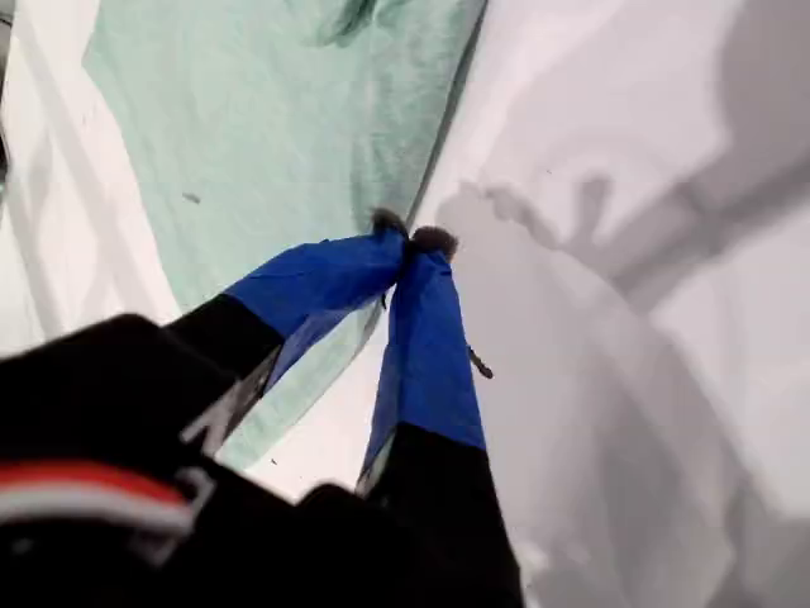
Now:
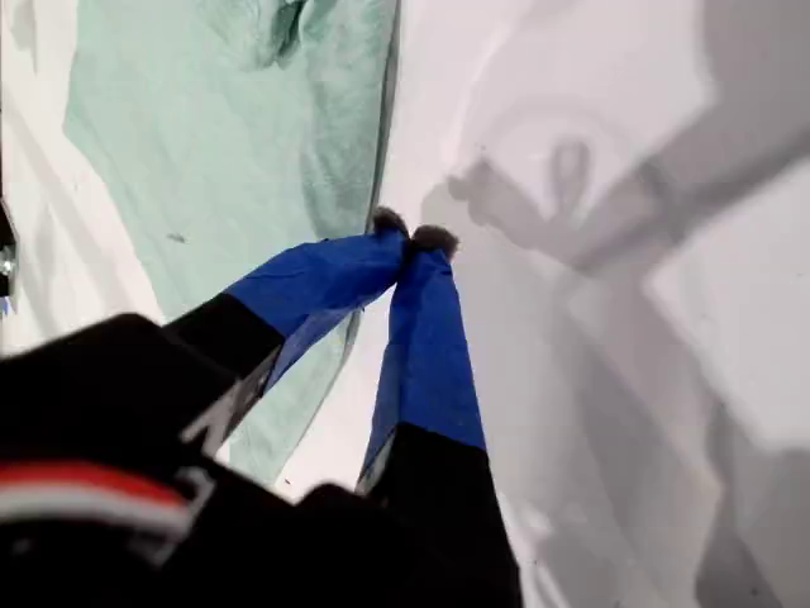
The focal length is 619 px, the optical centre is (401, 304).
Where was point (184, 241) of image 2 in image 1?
[198, 202]
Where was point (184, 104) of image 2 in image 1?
[224, 63]
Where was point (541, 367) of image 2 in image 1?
[569, 402]
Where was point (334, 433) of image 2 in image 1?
[332, 424]
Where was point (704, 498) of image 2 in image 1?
[718, 559]
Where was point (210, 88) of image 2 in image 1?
[257, 52]
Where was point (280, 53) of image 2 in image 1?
[343, 33]
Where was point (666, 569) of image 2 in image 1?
out of view
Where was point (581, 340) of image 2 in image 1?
[618, 383]
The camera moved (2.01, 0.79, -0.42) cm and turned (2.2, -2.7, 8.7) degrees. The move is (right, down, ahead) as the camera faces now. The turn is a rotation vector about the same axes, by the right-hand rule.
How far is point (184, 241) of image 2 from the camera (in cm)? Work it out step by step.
Match in image 1: (198, 202)
Lens distortion: small
With the camera's turn undone = (198, 202) rotated by (-2.2, 2.7, -8.7) degrees = (220, 256)
Shift in x = 220 − 184 = 36 px
Pixels from centre = 220 − 401 = -181 px
Depth = (focal length × move right − pixels from centre × move ahead) / shift = (619 × 2.01 − (-181) × (-0.42)) / 36 = (1244.19 − 76.02) / 36 = 1168.17 / 36 = 32.4 cm
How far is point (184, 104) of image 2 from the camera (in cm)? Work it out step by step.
Match in image 1: (224, 63)
Lens distortion: small
With the camera's turn undone = (224, 63) rotated by (-2.2, 2.7, -8.7) degrees = (226, 119)
Shift in x = 226 − 184 = 42 px
Pixels from centre = 226 − 401 = -175 px
Depth = (focal length × move right − pixels from centre × move ahead) / shift = (619 × 2.01 − (-175) × (-0.42)) / 42 = (1244.19 − 73.5) / 42 = 1170.69 / 42 = 27.9 cm
